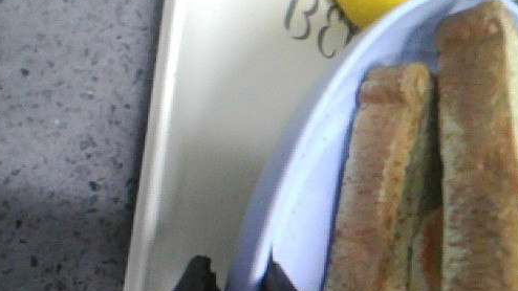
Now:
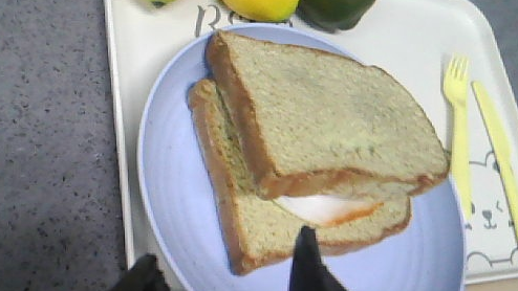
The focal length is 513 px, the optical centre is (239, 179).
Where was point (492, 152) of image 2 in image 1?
hidden
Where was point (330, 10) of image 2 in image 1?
hidden
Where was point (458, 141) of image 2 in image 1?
hidden
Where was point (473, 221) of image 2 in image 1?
out of view
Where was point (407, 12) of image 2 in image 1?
hidden
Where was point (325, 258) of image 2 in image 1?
out of view
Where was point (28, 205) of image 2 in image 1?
out of view
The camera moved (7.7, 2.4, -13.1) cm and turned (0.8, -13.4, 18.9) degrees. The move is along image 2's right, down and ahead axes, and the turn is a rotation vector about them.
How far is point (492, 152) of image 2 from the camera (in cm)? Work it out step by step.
Match in image 1: hidden, so can't triangulate
Estimated depth ≈ 46.1 cm
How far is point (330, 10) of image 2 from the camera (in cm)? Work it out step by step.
Match in image 1: hidden, so can't triangulate
Estimated depth ≈ 35.9 cm
